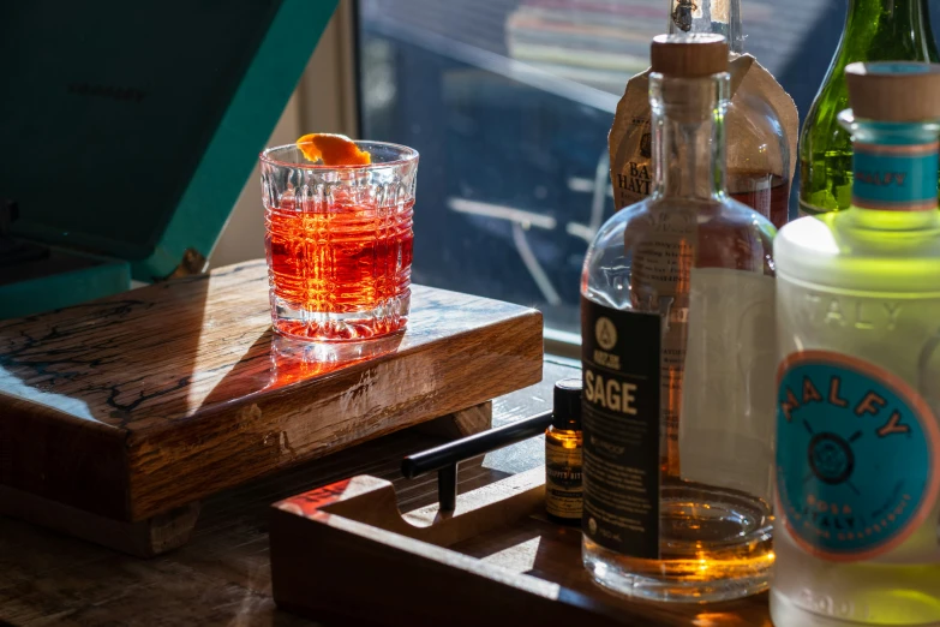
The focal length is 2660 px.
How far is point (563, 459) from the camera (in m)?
1.33
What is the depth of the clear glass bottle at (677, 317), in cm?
118.9
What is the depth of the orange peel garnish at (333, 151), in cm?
146.3
